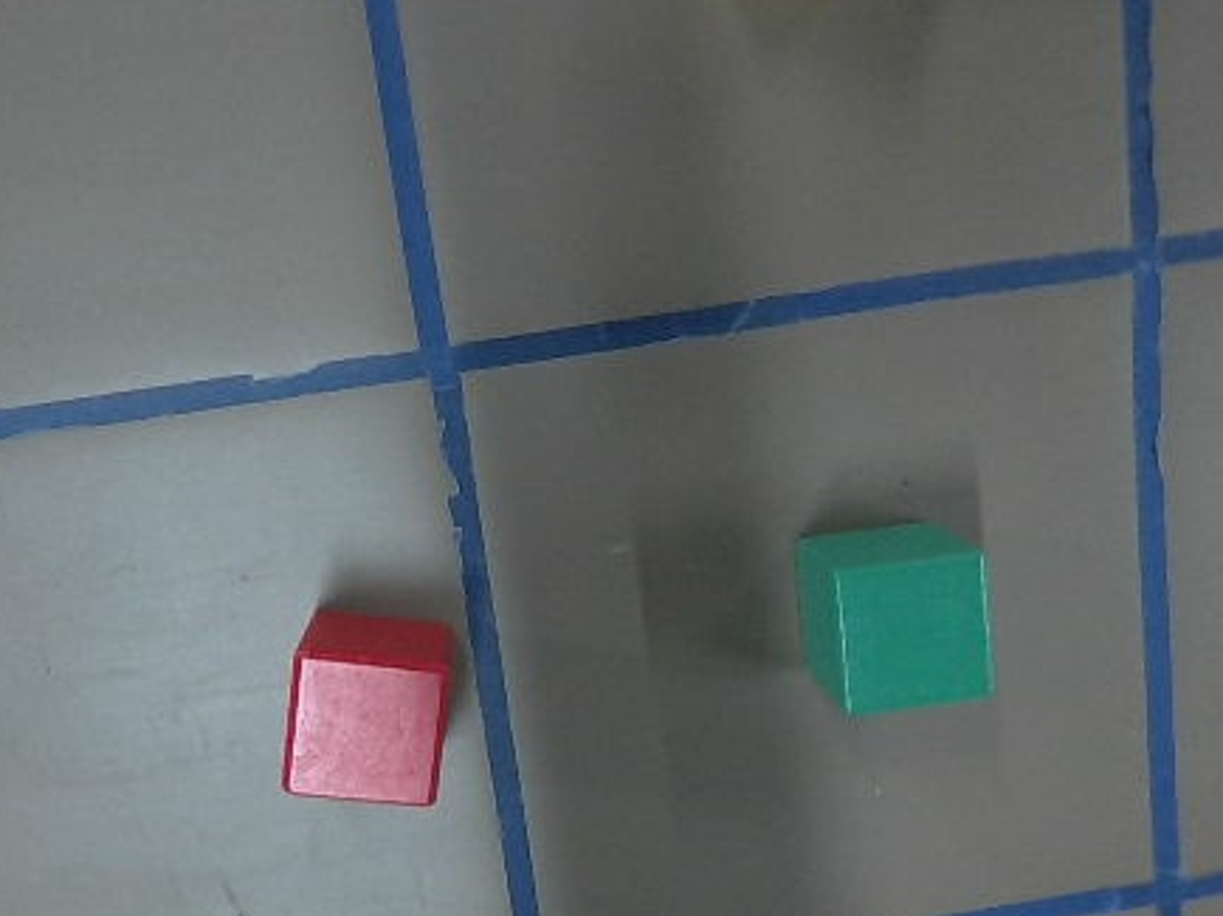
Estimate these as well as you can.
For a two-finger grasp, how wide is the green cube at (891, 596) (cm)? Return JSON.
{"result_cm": 5.9}
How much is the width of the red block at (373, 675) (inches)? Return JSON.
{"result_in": 1.9}
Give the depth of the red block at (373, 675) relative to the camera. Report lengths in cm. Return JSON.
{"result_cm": 40.9}
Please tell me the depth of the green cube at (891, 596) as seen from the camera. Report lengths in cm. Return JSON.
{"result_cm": 41.0}
